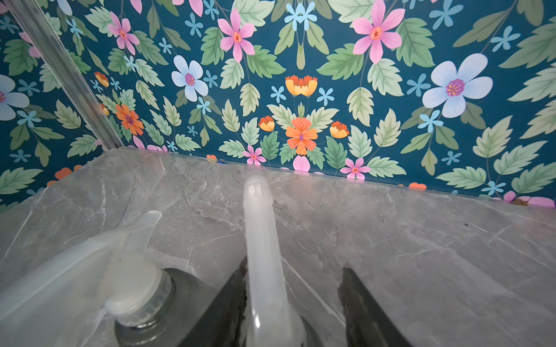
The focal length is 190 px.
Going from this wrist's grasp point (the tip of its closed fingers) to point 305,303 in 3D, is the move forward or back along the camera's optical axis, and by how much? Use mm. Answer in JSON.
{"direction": "forward", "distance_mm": 153}

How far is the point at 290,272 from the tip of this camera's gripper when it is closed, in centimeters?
20.3

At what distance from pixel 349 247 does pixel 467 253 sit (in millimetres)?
172

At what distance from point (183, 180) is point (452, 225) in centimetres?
53.0

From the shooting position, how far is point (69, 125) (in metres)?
0.52

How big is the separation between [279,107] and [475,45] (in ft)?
0.99

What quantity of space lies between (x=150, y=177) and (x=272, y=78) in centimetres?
35.5

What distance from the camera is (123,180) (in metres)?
0.46

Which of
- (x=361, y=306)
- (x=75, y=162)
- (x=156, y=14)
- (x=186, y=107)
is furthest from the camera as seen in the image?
(x=75, y=162)

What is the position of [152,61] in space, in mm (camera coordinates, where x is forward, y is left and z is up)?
(419, 290, 216)

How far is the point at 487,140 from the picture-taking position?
32.2 centimetres

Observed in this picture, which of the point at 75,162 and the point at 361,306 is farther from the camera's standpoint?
the point at 75,162

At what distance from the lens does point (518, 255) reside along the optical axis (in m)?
0.28

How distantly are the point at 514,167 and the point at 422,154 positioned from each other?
0.14 metres

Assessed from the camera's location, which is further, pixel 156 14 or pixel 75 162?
pixel 75 162

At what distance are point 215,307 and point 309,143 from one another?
37.3cm

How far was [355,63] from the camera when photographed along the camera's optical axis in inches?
12.48

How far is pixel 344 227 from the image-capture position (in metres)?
0.33

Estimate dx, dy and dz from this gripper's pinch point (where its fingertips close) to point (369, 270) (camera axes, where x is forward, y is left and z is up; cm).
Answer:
(18.1, -11.6, -8.3)

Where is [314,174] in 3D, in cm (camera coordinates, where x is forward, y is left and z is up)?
(45.0, -6.4, -1.1)

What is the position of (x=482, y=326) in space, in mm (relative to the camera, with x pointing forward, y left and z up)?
(223, -223, -168)

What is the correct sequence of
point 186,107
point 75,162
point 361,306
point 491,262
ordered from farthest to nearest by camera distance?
point 75,162 → point 186,107 → point 491,262 → point 361,306

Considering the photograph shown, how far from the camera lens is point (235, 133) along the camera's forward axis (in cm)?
46.0

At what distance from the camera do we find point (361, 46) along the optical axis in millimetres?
302

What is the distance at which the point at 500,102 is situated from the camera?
28.9 cm

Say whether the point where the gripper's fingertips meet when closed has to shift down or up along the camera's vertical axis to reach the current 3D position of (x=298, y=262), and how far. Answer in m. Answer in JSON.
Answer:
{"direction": "down", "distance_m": 0.078}

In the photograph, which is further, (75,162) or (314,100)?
(75,162)
